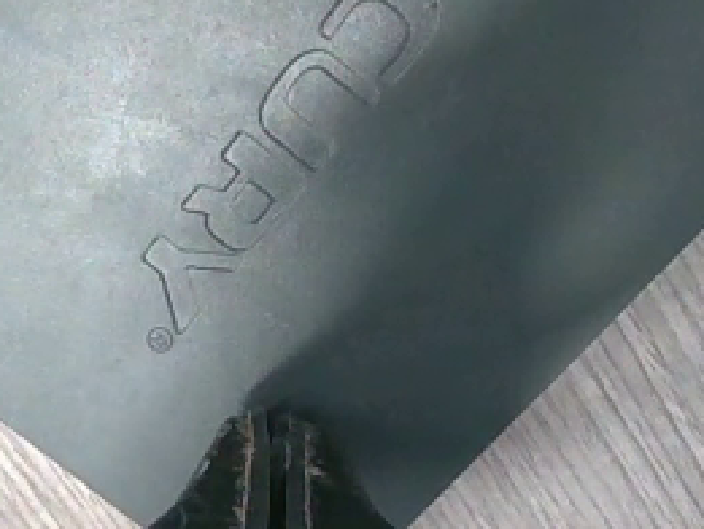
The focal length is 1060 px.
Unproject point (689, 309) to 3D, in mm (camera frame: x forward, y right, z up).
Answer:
(169, 53, -7)

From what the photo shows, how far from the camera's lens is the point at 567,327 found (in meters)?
0.144

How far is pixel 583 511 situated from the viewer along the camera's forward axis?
17.9 cm

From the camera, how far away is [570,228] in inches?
5.53

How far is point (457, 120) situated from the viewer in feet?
0.453

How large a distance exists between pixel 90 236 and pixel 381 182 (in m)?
0.041

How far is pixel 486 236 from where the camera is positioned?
0.142 m

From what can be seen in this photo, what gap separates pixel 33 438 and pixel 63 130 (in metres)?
0.046

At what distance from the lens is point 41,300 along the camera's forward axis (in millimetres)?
148

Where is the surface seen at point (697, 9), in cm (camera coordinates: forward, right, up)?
(13.3, 4.2, 3.1)

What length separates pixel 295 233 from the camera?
14.3cm

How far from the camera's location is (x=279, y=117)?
0.139 metres

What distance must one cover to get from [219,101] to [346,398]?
4.4 cm

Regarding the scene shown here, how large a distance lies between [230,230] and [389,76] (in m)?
0.029

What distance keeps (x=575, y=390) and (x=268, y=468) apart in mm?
70

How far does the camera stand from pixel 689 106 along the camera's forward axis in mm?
136

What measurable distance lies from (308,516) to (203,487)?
15 millimetres

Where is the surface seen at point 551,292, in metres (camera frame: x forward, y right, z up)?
(0.143, 0.027, -0.004)
